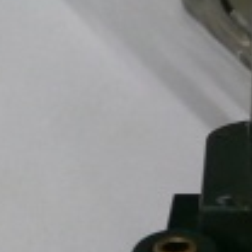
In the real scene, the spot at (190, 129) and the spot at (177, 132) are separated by 0.5 cm, point to point.
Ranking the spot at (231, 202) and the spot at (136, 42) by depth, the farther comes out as the spot at (136, 42).
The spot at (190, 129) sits 20.9 cm from the camera.
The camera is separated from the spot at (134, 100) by 22.1 cm.
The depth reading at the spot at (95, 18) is 24.1 cm.
